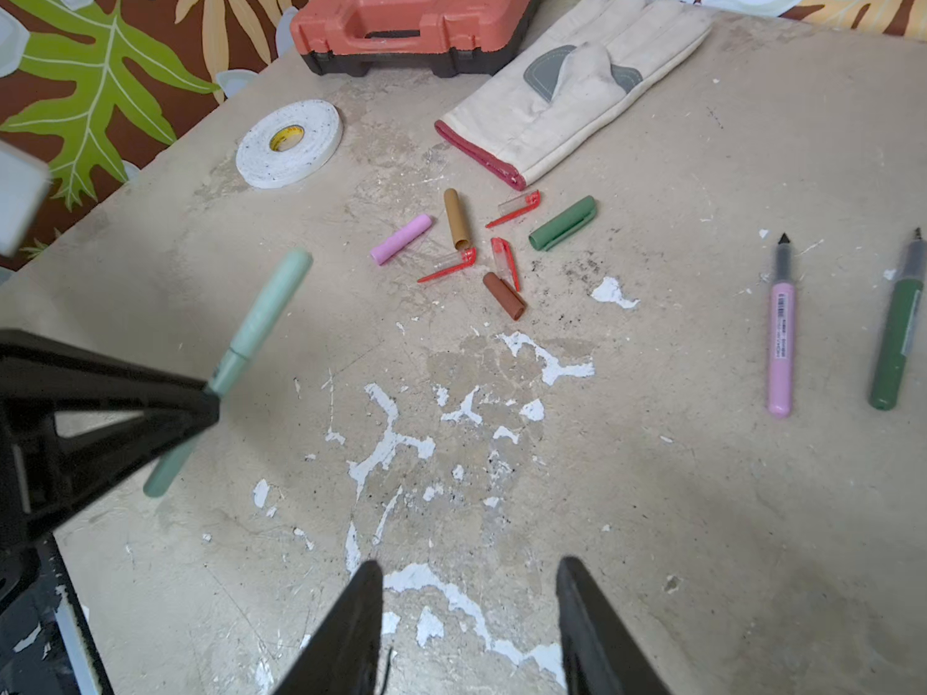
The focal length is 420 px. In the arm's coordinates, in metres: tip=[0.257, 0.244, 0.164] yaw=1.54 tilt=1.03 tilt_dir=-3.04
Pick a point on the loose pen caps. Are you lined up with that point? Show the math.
Loose pen caps: at (456, 222)
Where the gripper would land, going straight down: (524, 607)
Gap right in the picture ≈ -0.037 m
Gap up in the picture ≈ 0.249 m
Picture right, in the arm's axes = (cos(yaw), sin(yaw)) = (cos(1.54), sin(1.54)) = (0.031, 1.000)
Picture up, in the arm's axes = (-sin(yaw), cos(yaw)) = (-1.000, 0.031)
Move = gap right * picture right + gap up * picture up = -0.037 * (0.031, 1.000) + 0.249 * (-1.000, 0.031) = (-0.250, -0.029) m
New position = tip + move = (0.257, 0.244) + (-0.250, -0.029) = (0.007, 0.215) m
Distance to move = sqrt((-0.250)^2 + (-0.029)^2) = 0.252 m
Lined up (within 0.02 m)? 0.252 >= 0.02, so no
